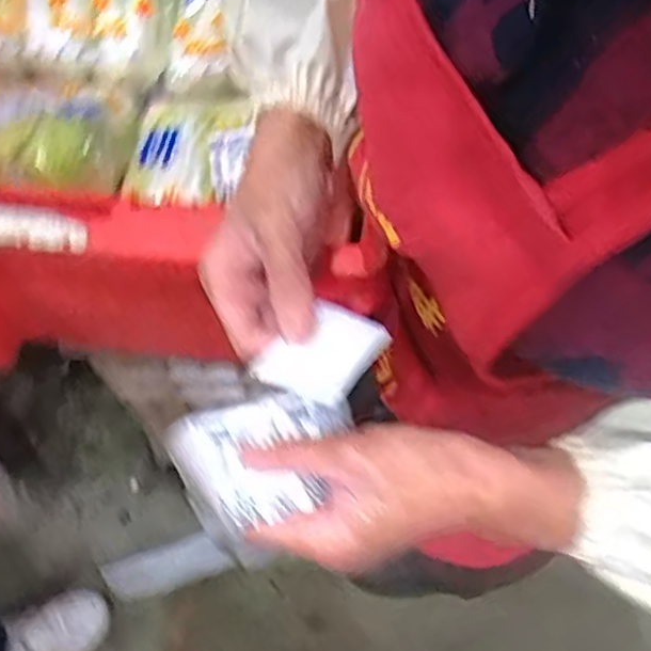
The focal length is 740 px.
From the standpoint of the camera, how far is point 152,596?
3.856 feet

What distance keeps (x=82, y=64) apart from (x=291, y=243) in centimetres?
39.1

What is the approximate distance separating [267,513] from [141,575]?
939 mm

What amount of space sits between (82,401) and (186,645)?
0.451 m

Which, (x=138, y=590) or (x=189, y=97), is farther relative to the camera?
(x=138, y=590)

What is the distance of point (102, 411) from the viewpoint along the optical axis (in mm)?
1339

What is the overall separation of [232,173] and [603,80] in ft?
1.175

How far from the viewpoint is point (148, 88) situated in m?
0.647

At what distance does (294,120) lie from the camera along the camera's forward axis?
1.225ft

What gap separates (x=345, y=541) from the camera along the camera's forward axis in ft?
1.084

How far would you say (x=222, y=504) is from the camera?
1.149 ft

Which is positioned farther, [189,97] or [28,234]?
[189,97]

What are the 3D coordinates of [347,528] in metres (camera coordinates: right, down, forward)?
(0.010, 0.090, 0.330)

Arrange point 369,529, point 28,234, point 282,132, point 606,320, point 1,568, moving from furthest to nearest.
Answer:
point 1,568, point 28,234, point 282,132, point 369,529, point 606,320

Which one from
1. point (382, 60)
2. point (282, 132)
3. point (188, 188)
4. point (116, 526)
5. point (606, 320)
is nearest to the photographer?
point (606, 320)

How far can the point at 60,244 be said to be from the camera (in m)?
0.422

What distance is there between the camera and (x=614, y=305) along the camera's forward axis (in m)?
0.259

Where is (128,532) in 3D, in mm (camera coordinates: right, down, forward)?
(-333, 349, 1247)

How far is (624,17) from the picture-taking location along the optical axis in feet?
0.724

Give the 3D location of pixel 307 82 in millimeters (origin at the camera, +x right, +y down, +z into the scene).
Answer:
(-9, -121, 372)

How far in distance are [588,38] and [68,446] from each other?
1233 millimetres

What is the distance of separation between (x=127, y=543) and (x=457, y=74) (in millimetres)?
1144

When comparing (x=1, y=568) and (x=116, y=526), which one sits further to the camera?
(x=116, y=526)
